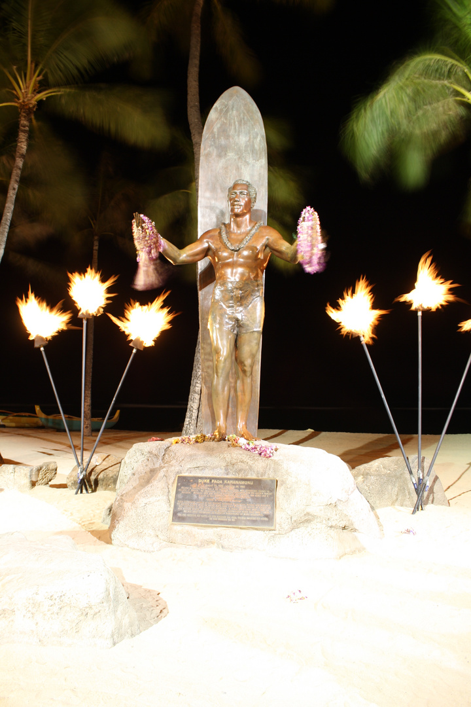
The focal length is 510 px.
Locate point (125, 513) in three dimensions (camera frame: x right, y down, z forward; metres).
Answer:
(-1.02, 1.48, 4.70)

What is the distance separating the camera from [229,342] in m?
5.54

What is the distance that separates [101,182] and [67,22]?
5.65 meters

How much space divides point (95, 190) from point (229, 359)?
13.3m

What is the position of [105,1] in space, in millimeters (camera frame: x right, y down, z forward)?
(-2889, -7822, 11266)

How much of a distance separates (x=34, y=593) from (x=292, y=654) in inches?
56.4

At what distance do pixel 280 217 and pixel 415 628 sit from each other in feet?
40.8

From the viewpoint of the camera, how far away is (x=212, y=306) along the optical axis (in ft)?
18.4

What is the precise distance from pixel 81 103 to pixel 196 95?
3.00 m

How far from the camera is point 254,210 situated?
20.9 ft

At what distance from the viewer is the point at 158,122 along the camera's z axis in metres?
12.2

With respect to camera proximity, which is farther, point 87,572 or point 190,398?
point 190,398

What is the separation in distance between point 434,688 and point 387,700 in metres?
0.29

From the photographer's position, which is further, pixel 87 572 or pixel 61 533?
pixel 61 533

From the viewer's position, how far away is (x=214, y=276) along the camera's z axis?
20.9 ft

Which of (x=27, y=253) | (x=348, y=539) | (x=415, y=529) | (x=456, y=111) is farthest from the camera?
(x=27, y=253)

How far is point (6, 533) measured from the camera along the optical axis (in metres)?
3.61

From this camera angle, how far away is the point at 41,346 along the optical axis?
7.14m

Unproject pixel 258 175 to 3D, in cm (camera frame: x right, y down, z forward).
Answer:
(30, -229, 653)

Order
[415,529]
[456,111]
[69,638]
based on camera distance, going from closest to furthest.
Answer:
1. [69,638]
2. [415,529]
3. [456,111]

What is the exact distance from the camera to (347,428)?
24984 mm

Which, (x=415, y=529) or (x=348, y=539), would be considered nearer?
(x=348, y=539)

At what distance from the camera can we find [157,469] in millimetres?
5035
